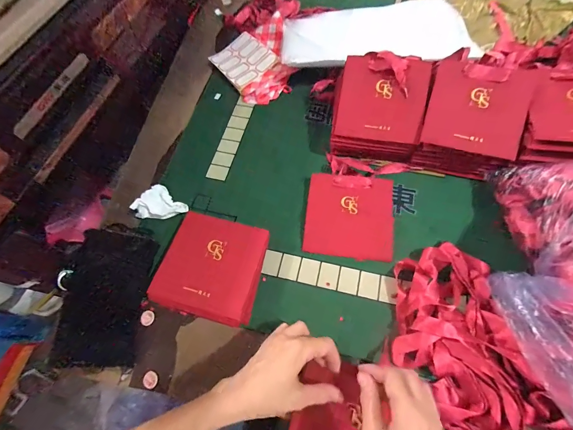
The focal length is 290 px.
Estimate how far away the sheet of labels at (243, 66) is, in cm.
65.2
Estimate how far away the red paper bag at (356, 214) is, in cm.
49.8
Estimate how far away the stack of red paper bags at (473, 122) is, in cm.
49.7
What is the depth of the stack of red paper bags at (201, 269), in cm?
45.2
